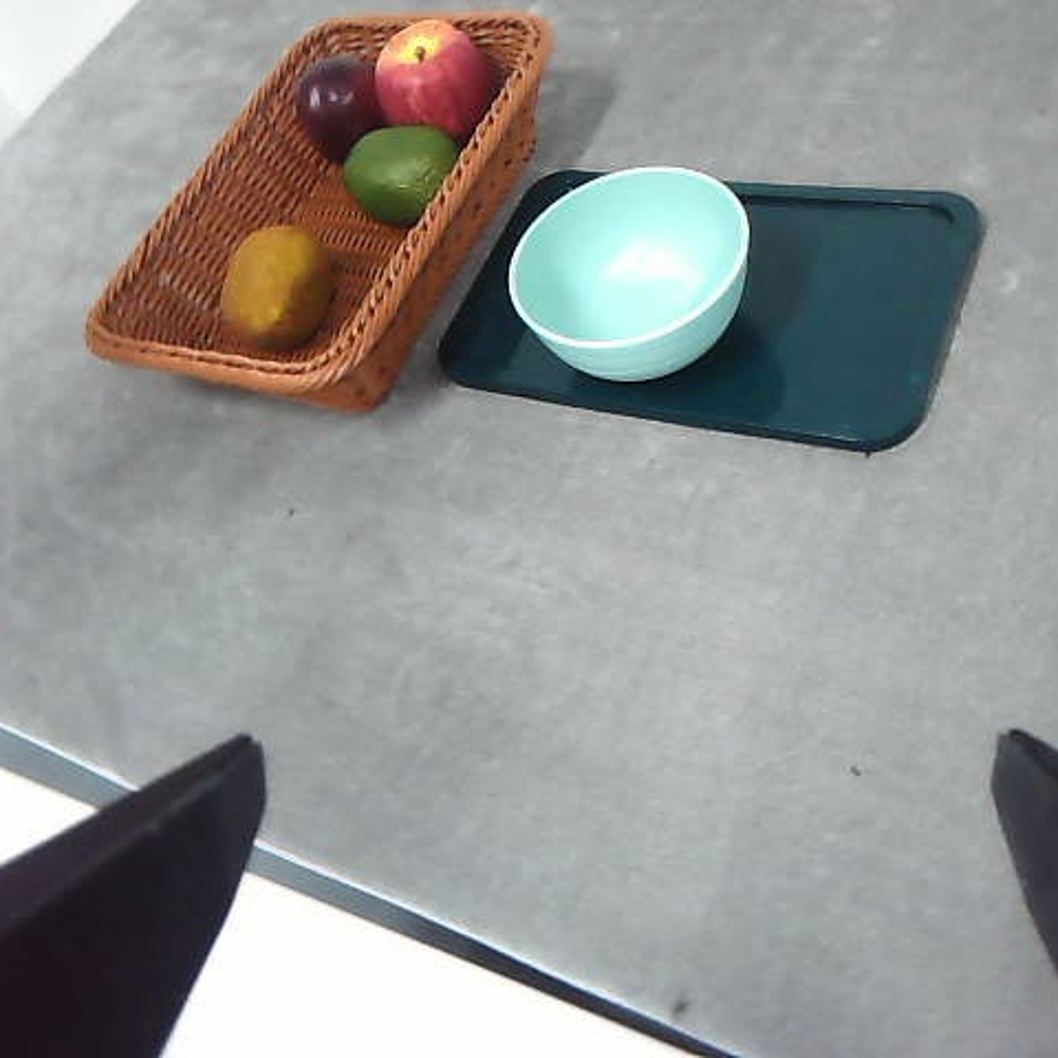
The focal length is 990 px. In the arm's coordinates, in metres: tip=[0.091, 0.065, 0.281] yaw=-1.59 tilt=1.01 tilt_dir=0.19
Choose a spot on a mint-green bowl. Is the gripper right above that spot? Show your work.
Mint-green bowl: at (633, 267)
Going straight down, the gripper lands at: (871, 1053)
Offset right in the picture ≈ -0.072 m
Offset up in the picture ≈ 0.371 m
Picture right, in the arm's axes = (cos(yaw), sin(yaw)) = (cos(-1.59), sin(-1.59)) = (-0.019, -1.000)
Picture up, in the arm's axes = (-sin(yaw), cos(yaw)) = (1.000, -0.019)
Move = offset right × picture right + offset up × picture up = -0.072 × (-0.019, -1.000) + 0.371 × (1.000, -0.019) = (0.372, 0.065) m
Goal = tip + move = (0.091, 0.065) + (0.372, 0.065) = (0.463, 0.130) m
Distance to move = √(0.372² + 0.065²) = 0.378 m
Lined up (within 0.02 m)? 0.378 ≥ 0.02, so no
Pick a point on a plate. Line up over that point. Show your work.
Plate: at (876, 307)
Going straight down, the gripper lands at: (871, 1053)
Offset right in the picture ≈ 0.047 m
Offset up in the picture ≈ 0.328 m
Picture right, in the arm's axes = (cos(yaw), sin(yaw)) = (cos(-1.59), sin(-1.59)) = (-0.019, -1.000)
Picture up, in the arm's axes = (-sin(yaw), cos(yaw)) = (1.000, -0.019)
Move = offset right × picture right + offset up × picture up = 0.047 × (-0.019, -1.000) + 0.328 × (1.000, -0.019) = (0.327, -0.053) m
Goal = tip + move = (0.091, 0.065) + (0.327, -0.053) = (0.418, 0.012) m
Distance to move = √(0.327² + (-0.053)²) = 0.331 m
Lined up before moving (within 0.02 m)? 0.331 ≥ 0.02, so no
